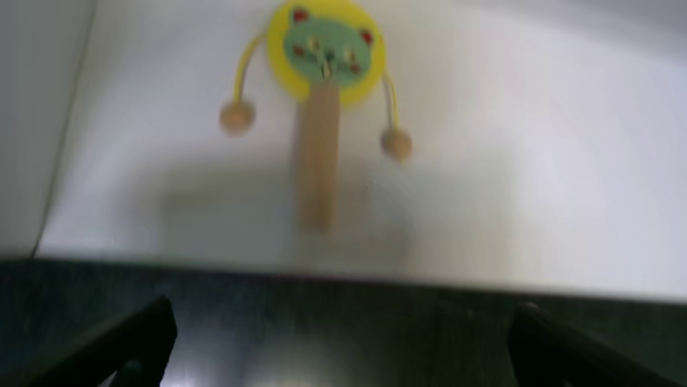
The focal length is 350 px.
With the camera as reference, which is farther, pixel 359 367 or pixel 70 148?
pixel 359 367

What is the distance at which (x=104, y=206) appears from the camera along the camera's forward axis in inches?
4.91

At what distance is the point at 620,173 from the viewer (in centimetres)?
19.6

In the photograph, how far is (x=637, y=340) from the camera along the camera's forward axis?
0.286 meters

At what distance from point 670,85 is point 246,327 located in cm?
30.1

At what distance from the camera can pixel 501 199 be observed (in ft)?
0.566

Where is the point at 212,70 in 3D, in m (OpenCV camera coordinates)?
(-0.052, -0.051, 0.141)

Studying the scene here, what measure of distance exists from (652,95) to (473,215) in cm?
14.9

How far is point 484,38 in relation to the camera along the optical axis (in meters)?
0.181

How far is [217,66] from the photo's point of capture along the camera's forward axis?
0.142 m

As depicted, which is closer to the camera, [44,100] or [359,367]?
[44,100]

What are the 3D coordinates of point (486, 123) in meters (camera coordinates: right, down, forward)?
(0.073, -0.037, 0.175)

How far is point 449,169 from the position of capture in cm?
16.6

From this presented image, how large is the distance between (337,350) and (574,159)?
181 mm

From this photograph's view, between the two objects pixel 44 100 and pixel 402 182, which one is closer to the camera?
pixel 44 100

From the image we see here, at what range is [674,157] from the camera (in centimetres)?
21.0

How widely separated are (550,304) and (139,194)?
0.285 meters
